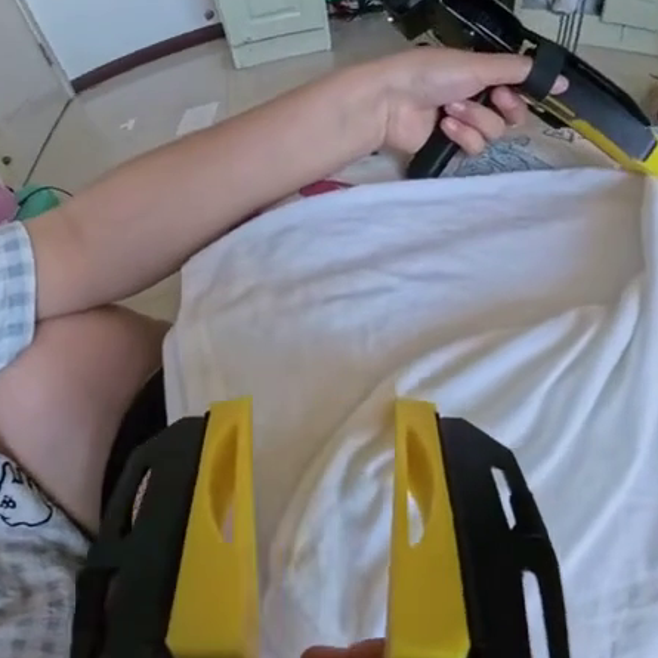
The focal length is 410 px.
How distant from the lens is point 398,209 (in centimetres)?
30.1

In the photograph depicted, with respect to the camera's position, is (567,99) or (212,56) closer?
(567,99)

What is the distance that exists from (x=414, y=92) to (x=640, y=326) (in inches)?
8.69

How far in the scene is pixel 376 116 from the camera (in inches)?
11.41

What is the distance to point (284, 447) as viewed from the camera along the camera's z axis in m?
0.212

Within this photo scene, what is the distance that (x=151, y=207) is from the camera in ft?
0.955

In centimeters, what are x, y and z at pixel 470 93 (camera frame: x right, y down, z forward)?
(10.1, -17.4, 27.3)

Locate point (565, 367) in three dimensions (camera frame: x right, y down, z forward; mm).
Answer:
(138, 18, 220)

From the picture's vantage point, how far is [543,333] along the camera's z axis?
234mm

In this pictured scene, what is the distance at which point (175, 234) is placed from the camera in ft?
0.993

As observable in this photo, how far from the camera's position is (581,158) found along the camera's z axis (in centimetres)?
33.1

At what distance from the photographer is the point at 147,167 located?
290mm

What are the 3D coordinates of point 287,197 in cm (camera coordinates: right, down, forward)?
(-3.2, -10.4, 32.2)

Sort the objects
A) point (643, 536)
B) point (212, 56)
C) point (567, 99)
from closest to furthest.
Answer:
1. point (643, 536)
2. point (567, 99)
3. point (212, 56)

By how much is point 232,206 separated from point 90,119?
232.3 cm

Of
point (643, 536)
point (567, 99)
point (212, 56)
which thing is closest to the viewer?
point (643, 536)

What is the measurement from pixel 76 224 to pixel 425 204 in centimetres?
26.7

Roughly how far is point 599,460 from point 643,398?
0.177 feet

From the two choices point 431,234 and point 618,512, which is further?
point 431,234

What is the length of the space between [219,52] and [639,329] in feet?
8.597

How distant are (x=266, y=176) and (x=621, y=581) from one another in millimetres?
334

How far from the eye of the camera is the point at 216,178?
28.9cm

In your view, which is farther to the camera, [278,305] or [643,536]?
[278,305]
